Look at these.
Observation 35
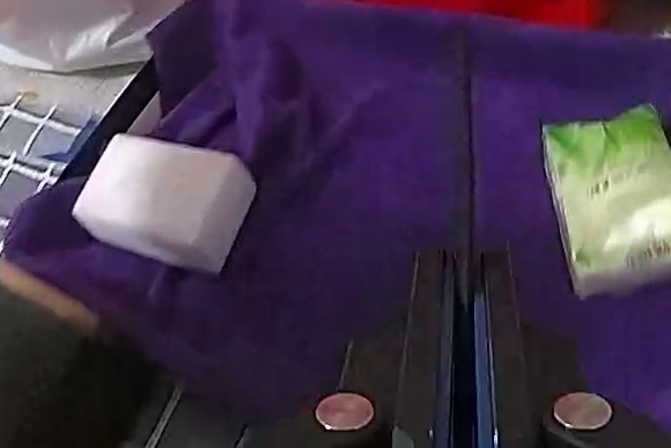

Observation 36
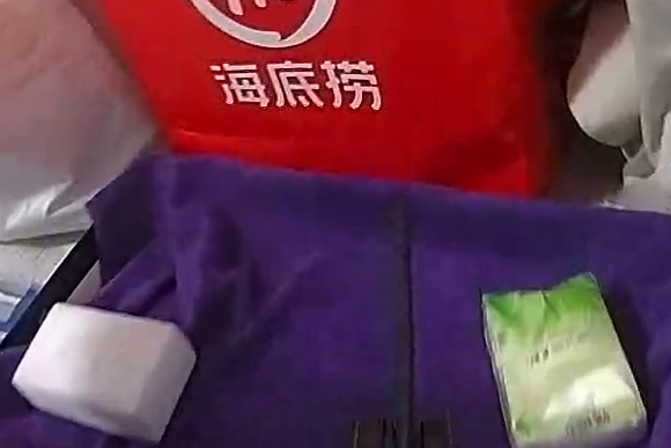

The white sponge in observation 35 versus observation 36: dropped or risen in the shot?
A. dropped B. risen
B.
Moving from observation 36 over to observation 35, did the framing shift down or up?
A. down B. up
A.
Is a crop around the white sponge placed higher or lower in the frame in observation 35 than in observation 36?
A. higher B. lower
A.
